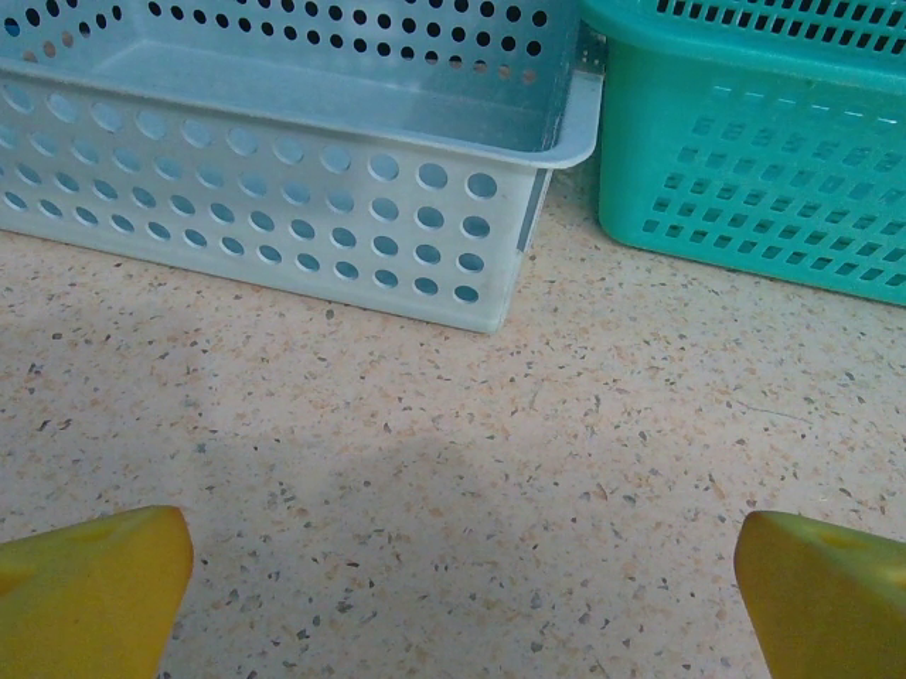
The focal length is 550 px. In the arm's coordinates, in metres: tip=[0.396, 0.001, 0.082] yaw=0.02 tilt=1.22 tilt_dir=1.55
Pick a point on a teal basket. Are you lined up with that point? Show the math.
Teal basket: pixel (753, 137)
Going straight down, the gripper lands at: (432, 649)
Error right in the image ~ 0.101 m
Error up in the image ~ 0.143 m
Image right, in the arm's axes = (cos(yaw), sin(yaw)) = (cos(0.02), sin(0.02)) = (1.000, 0.020)
Image up, in the arm's axes = (-sin(yaw), cos(yaw)) = (-0.020, 1.000)
Move = error right * image right + error up * image up = 0.101 * (1.000, 0.020) + 0.143 * (-0.020, 1.000) = (0.098, 0.145) m
New position = tip + move = (0.396, 0.001) + (0.098, 0.145) = (0.494, 0.146) m
Length of the move = sqrt(0.098**2 + 0.145**2) = 0.175 m
Lined up (within 0.02 m)? 0.175 >= 0.02, so no
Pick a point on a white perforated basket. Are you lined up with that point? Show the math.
White perforated basket: pixel (322, 149)
Going straight down, the gripper lands at: (432, 649)
Error right in the image ~ -0.042 m
Error up in the image ~ 0.111 m
Image right, in the arm's axes = (cos(yaw), sin(yaw)) = (cos(0.02), sin(0.02)) = (1.000, 0.020)
Image up, in the arm's axes = (-sin(yaw), cos(yaw)) = (-0.020, 1.000)
Move = error right * image right + error up * image up = -0.042 * (1.000, 0.020) + 0.111 * (-0.020, 1.000) = (-0.044, 0.110) m
New position = tip + move = (0.396, 0.001) + (-0.044, 0.110) = (0.352, 0.111) m
Length of the move = sqrt((-0.044)**2 + 0.110**2) = 0.118 m
Lined up (within 0.02 m)? 0.118 >= 0.02, so no
